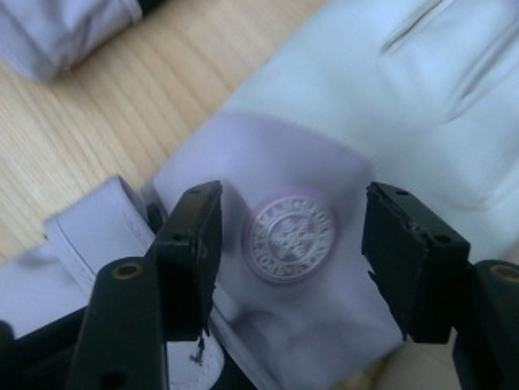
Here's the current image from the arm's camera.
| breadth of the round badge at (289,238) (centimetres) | 2.6 |
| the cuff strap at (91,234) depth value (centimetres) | 10.5 |
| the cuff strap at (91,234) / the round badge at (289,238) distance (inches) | 2.5 |
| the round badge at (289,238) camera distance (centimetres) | 12.3 |
